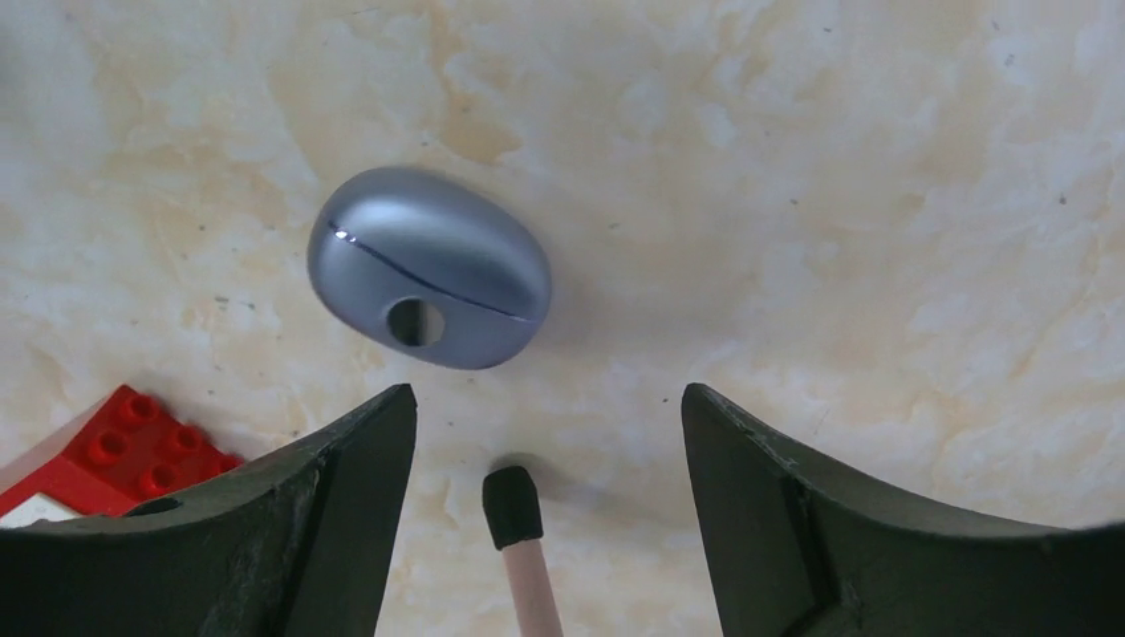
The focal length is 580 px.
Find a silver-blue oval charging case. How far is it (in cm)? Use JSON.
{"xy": [419, 251], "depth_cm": 14.0}
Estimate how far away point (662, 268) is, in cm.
17.7
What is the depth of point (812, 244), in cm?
17.9
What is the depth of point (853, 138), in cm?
16.3
